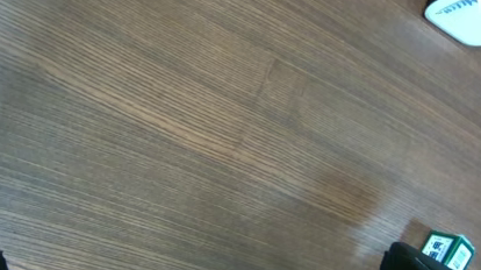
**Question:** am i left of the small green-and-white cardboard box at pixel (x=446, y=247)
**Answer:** Yes.

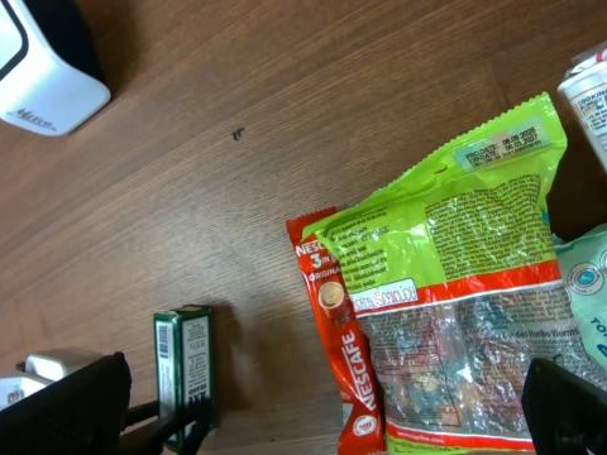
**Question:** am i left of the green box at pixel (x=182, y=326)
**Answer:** No.

